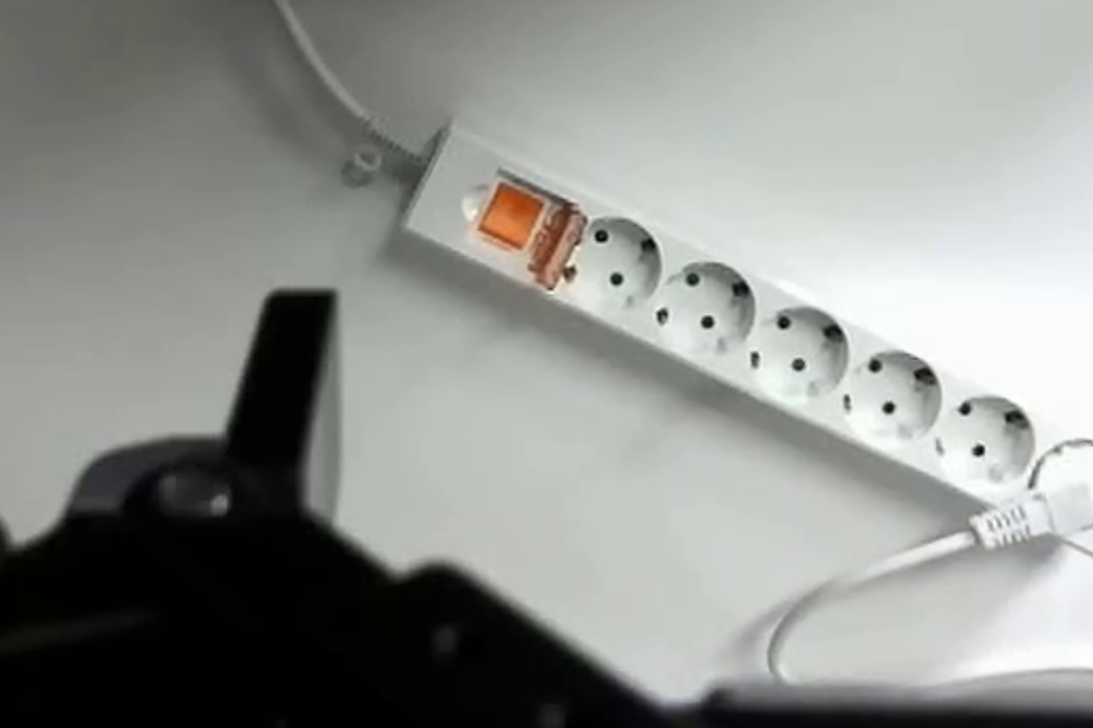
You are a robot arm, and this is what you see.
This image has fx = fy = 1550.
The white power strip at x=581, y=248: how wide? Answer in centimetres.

about 4.7 cm

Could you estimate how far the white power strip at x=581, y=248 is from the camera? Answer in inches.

about 25.2 in

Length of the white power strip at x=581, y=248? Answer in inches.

about 11.2 in

